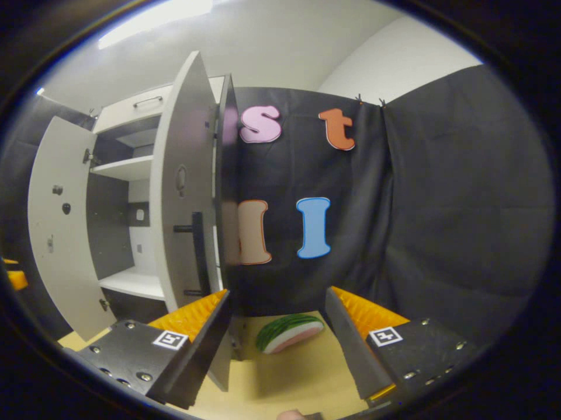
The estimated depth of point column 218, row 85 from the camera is 42 centimeters.
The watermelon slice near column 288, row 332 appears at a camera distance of 56 centimeters.
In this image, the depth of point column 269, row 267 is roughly 79 centimeters.
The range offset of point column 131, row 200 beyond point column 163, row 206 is 46 centimeters.
